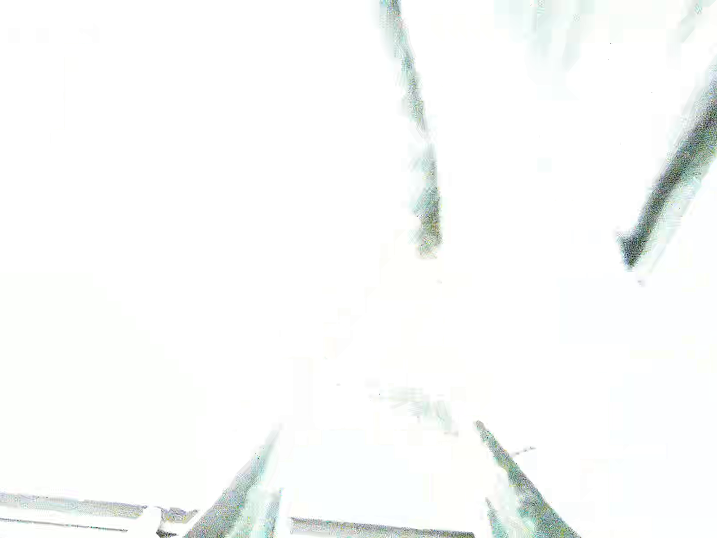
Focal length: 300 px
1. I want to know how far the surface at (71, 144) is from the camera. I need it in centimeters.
Roughly 13.2cm.
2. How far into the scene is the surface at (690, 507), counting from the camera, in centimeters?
Roughly 21.3cm.
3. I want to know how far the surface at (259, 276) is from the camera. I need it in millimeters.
Roughly 151mm.
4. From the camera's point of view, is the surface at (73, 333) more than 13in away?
No.
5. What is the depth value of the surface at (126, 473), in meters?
Roughly 0.235m.
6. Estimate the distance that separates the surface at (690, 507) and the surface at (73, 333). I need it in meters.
Roughly 0.428m.
